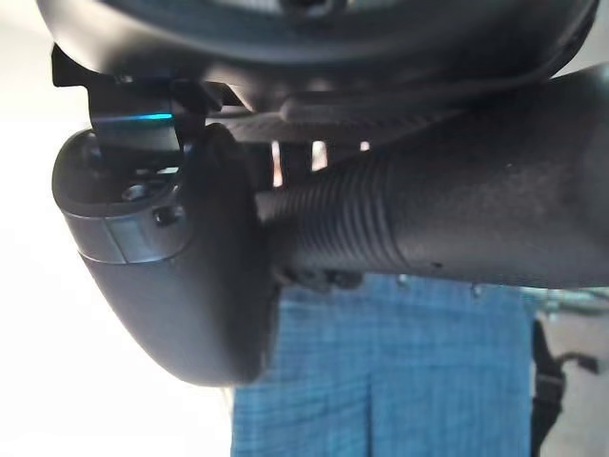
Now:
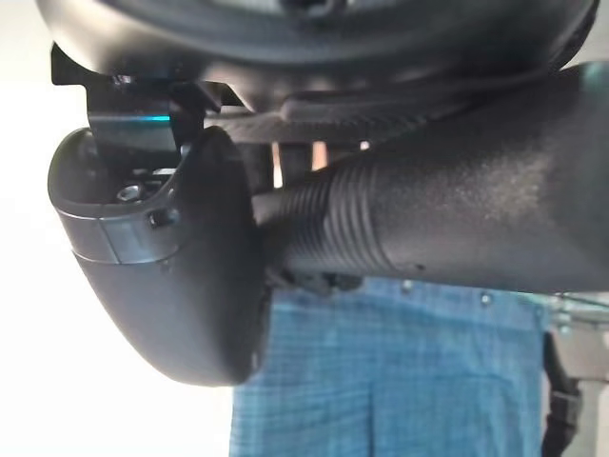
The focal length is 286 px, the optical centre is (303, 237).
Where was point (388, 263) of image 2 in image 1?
moved
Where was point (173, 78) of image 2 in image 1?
on the gripper
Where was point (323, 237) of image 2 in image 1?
moved
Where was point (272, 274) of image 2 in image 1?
on the gripper
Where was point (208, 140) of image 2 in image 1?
on the gripper
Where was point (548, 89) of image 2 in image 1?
on the gripper
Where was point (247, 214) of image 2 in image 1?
on the gripper
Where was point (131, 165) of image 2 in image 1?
on the gripper
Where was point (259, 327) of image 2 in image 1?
on the gripper
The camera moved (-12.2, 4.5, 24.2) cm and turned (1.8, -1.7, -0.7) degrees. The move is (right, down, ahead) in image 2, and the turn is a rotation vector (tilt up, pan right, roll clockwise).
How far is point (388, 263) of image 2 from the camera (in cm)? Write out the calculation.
In image 1: it moved, so can't triangulate
Depth by eye: about 6.2 cm
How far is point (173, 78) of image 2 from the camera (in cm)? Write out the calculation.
In image 1: it moves with the camera, so can't triangulate
Depth by eye: about 5.2 cm
